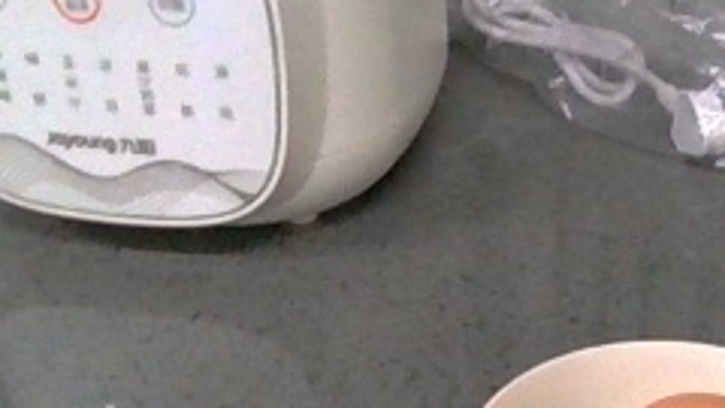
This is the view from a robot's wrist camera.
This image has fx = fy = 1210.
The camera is 26 centimetres above the tabletop.
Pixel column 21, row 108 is 7 centimetres above the tabletop.
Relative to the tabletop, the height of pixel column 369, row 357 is 0 centimetres.
